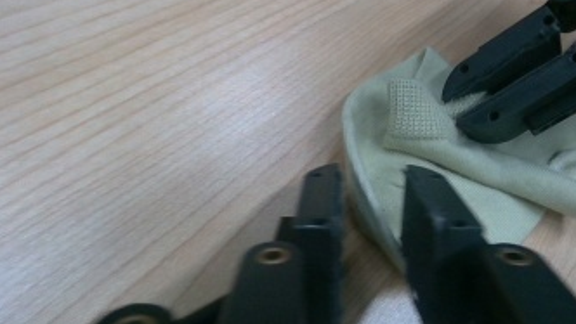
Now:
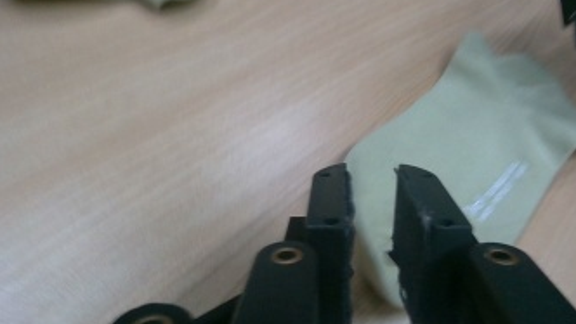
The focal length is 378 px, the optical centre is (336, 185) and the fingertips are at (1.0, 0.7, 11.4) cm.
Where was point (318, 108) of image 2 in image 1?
[296, 48]
